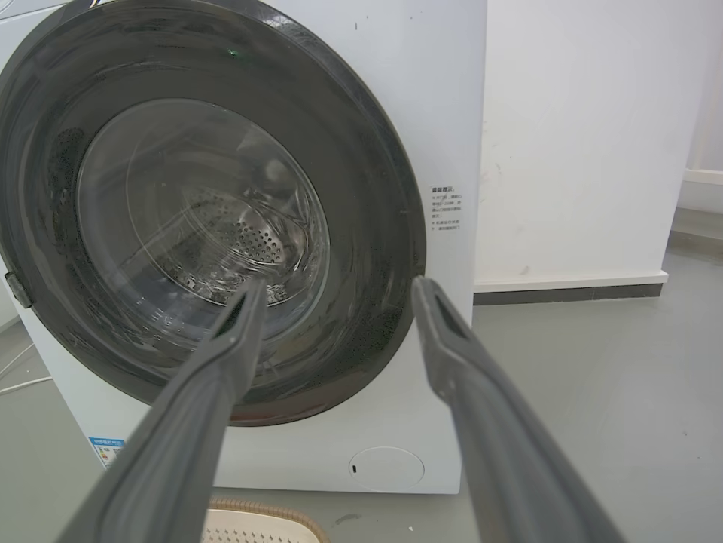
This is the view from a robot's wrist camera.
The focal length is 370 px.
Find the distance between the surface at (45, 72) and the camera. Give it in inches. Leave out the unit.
12.8

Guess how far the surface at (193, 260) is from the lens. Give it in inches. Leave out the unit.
18.8

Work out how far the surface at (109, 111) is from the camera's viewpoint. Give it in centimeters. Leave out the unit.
35.6

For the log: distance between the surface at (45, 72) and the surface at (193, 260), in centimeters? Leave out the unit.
24.8

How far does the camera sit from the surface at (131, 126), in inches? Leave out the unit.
14.7

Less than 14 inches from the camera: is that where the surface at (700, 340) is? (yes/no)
No.

